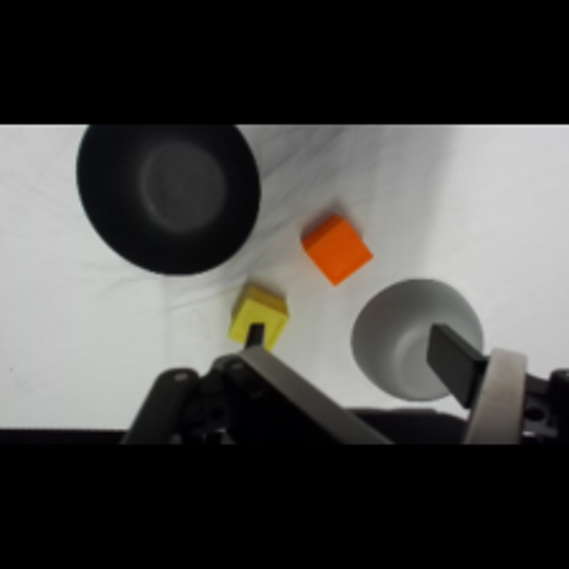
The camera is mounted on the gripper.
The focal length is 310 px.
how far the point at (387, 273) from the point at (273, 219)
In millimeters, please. Measured point to point, the point at (387, 273) and the point at (273, 219) are 165mm apart.
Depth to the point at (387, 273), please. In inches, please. Seen from the camera, the point at (387, 273) lies at a depth of 15.9in.
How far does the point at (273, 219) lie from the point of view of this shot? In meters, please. The estimated depth of the point at (273, 219) from the camera is 0.373m.
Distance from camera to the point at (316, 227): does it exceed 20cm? yes
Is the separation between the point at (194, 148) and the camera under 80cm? yes
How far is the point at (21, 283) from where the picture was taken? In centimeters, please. Along the camera's viewing axis, the point at (21, 283) is 37.9cm out.
